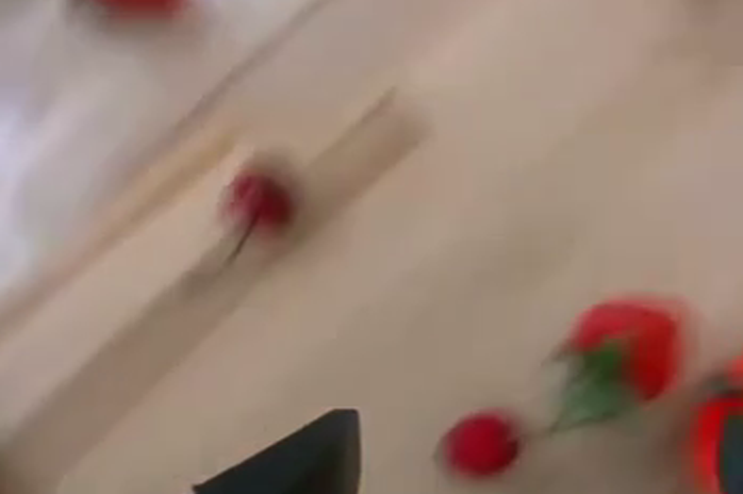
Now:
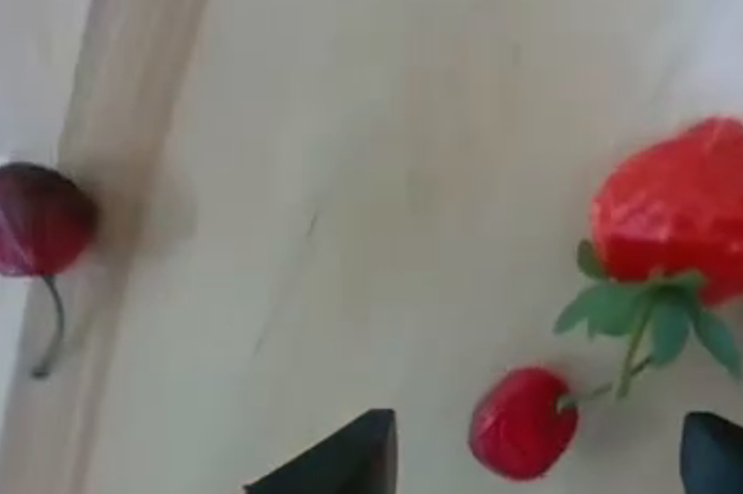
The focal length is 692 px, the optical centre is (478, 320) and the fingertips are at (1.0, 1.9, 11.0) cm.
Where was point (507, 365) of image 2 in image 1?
[481, 404]
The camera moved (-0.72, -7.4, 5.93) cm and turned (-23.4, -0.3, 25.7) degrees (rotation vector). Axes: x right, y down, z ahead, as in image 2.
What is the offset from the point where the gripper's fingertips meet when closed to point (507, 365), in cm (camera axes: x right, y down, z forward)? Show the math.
In image 1: (481, 404)
Lens distortion: small
Without the rotation = (481, 404) rotated by (23.4, 0.3, -25.7) degrees = (457, 114)
Parallax in y = 114 − 365 = -251 px
Pixels from centre = 114 − 320 = -206 px
Depth = (focal length × move down − pixels from centre × move ahead) ÷ parallax = (692 × (-7.4) − (-206) × 5.93) ÷ (-251) = (-5120.8 − (-1221.58)) ÷ (-251) = -3899.22 ÷ (-251) = 15.5 cm
Right of the camera = (x − centre x) × depth ÷ focal length = (507 − 478) × 15.5 ÷ 692 = 0.6 cm
Down from the camera = (y − centre y) × depth ÷ focal length = (365 − 320) × 15.5 ÷ 692 = 1.0 cm
Offset = (right, down, depth) − fingertips = (0.6, 1.0, 15.5) − (1.0, 1.9, 11.0) = (-0.4, -0.9, 4.5) cm
If I closed now, would that point be between the fingertips? no
